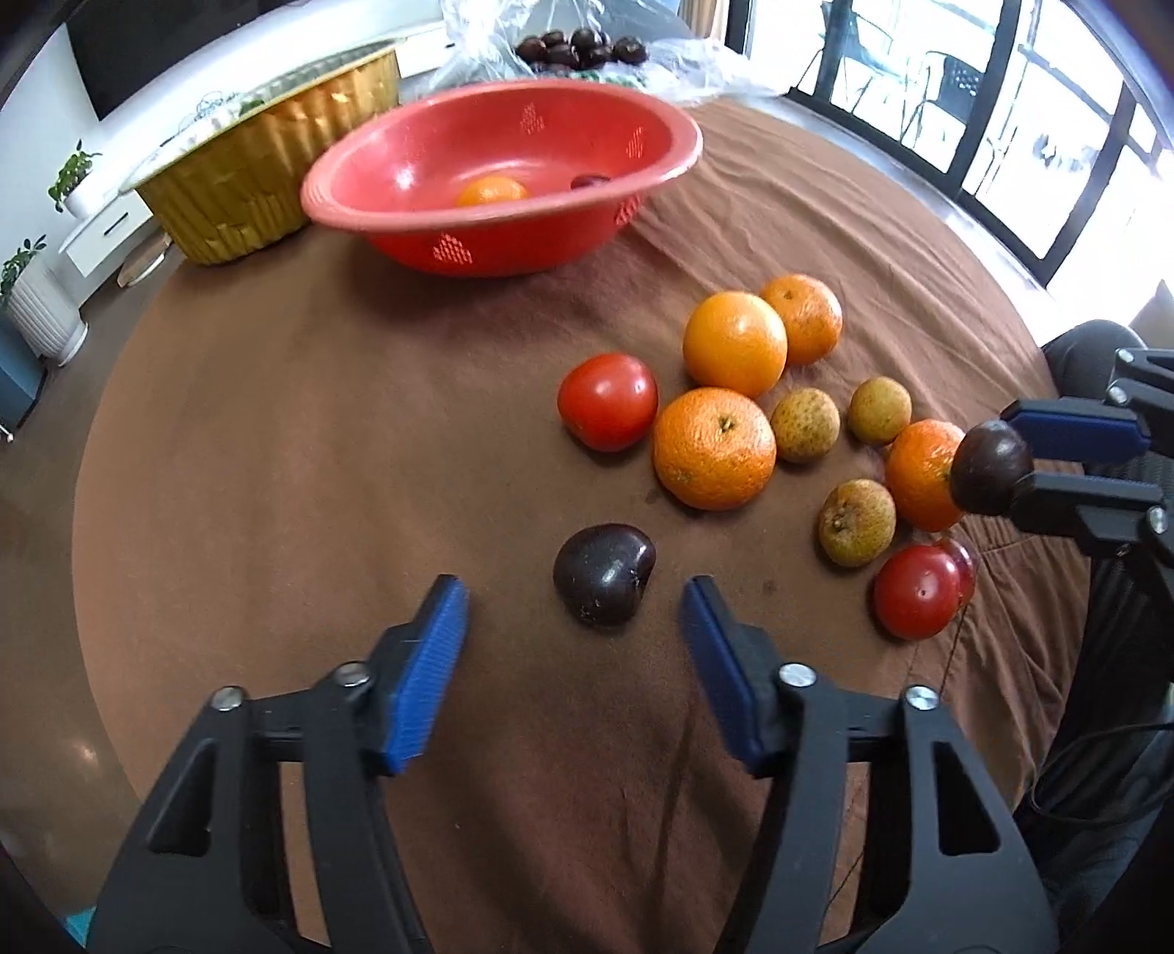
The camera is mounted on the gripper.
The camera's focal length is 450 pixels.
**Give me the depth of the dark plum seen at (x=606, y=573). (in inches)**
Approx. 4.5 inches

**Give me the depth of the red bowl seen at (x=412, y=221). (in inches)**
Approx. 5.1 inches

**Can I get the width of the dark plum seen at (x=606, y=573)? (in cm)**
Approx. 2.6 centimetres

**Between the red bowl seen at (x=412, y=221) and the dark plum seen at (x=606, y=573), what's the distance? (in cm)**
Approx. 12.8 centimetres

